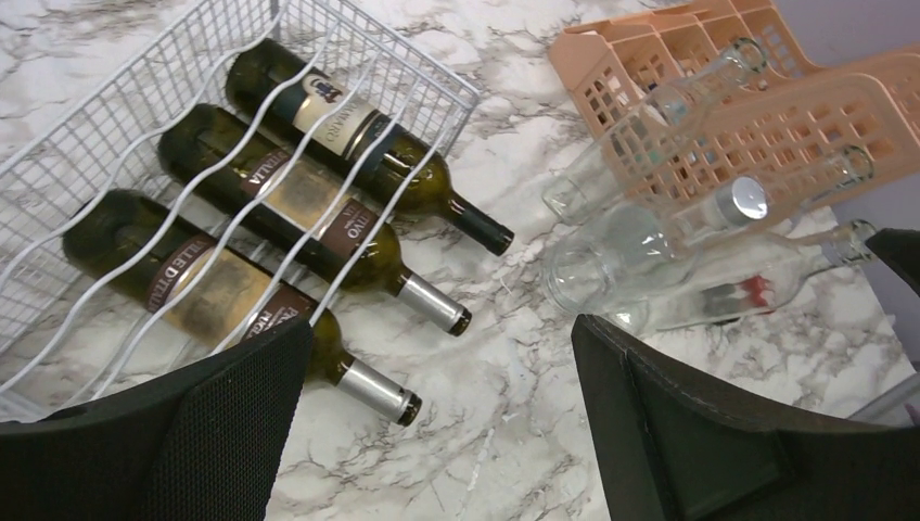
Work out the vector from the gripper's fingertips to the wine bottle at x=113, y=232, giving x, y, z in meters along the camera axes x forward, y left, z up.
Answer:
[0.176, 0.238, 0.042]
